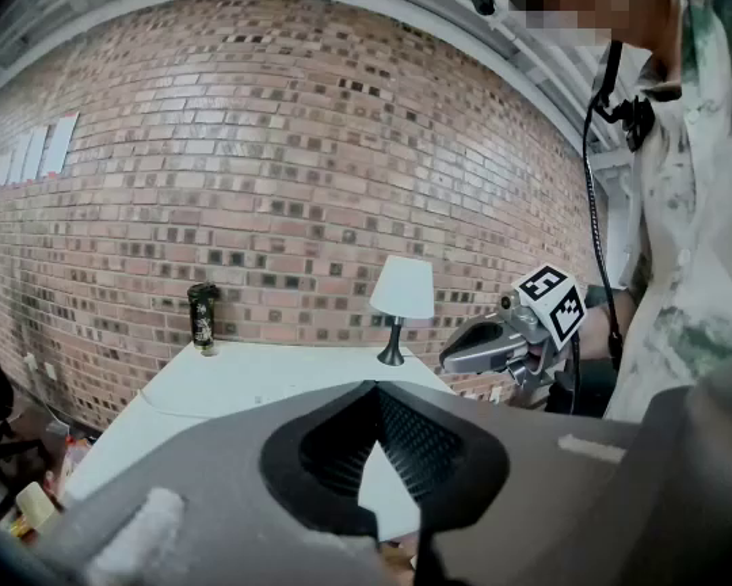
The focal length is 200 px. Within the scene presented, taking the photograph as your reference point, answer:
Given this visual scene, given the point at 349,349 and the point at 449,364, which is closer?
the point at 449,364

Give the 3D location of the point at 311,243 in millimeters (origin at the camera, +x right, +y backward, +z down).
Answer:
(-181, -649, -162)

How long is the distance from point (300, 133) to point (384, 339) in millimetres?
809

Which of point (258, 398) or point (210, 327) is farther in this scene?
point (210, 327)

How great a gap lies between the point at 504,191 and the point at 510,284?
48.5 cm

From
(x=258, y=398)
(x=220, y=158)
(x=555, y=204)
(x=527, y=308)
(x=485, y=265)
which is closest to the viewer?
(x=527, y=308)

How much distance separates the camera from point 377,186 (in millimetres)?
671

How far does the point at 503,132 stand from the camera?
2.566ft

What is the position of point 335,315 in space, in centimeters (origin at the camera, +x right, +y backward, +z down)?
(-10.8, -71.8, 8.0)

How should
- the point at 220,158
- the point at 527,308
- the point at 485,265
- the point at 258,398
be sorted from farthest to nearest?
the point at 485,265 → the point at 220,158 → the point at 258,398 → the point at 527,308

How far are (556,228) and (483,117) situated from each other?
0.891 metres

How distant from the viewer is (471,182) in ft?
2.545

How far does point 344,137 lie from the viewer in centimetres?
60.4

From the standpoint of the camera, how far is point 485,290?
905mm

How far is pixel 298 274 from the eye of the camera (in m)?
0.657

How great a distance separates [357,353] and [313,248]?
0.392m

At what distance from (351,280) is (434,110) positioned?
0.813 metres

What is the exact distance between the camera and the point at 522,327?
0.208 metres

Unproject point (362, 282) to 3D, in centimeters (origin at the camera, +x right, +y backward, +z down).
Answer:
(-1.2, -72.3, -3.6)

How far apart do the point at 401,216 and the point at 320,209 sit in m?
0.295

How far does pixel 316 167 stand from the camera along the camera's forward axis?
0.603 m

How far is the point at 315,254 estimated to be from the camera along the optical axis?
0.659m

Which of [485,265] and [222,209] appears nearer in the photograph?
[222,209]
